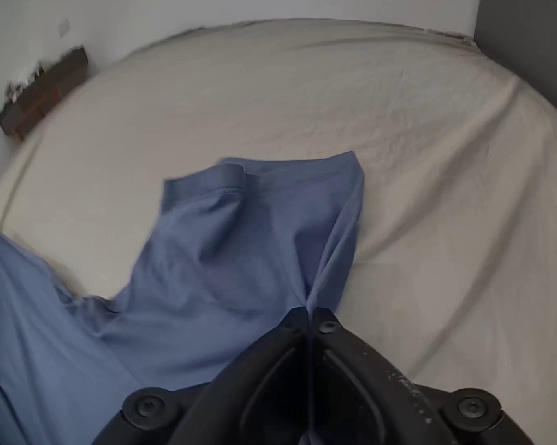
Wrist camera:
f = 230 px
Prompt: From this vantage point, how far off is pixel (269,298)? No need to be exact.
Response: Around 12 centimeters

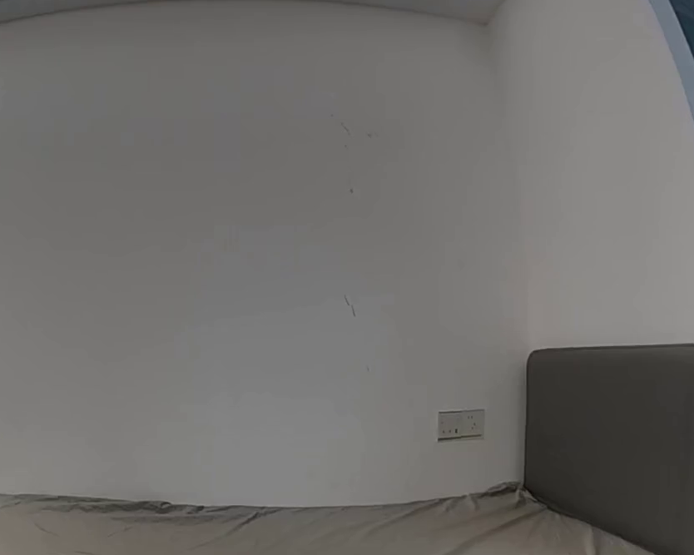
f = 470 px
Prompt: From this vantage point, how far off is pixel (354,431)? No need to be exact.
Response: Around 147 centimeters

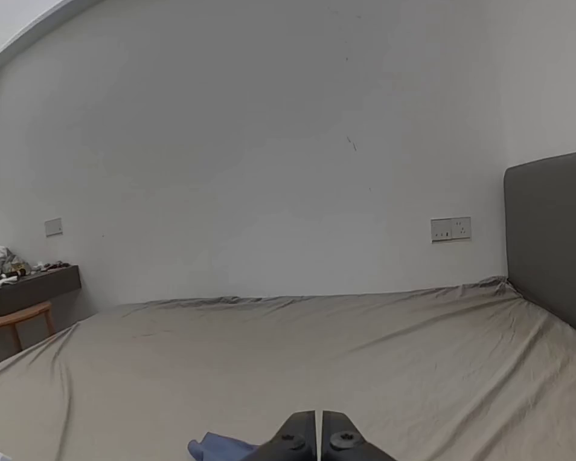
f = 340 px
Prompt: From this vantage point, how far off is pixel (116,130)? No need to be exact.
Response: Around 167 centimeters

